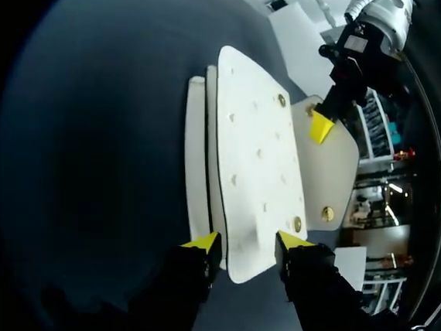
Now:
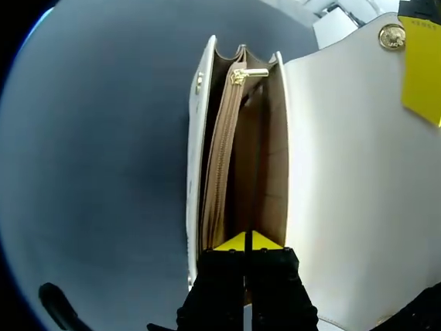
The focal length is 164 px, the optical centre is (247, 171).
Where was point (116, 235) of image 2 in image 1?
[121, 238]
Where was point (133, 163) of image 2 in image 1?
[137, 124]
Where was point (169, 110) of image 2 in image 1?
[174, 69]
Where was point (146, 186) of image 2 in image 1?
[157, 153]
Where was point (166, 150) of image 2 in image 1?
[176, 109]
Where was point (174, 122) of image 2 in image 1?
[180, 81]
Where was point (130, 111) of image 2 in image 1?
[129, 65]
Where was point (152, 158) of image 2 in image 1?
[160, 118]
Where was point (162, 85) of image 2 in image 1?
[163, 44]
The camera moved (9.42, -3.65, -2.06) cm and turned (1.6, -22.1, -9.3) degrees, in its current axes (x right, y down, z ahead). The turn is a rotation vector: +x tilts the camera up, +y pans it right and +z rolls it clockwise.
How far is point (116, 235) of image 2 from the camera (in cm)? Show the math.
Same point in image 1: (121, 238)
Lens distortion: too large to triangulate
Estimated depth ≈ 13.6 cm
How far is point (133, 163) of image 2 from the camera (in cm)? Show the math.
Same point in image 1: (137, 124)
Lens distortion: too large to triangulate
Estimated depth ≈ 15.5 cm
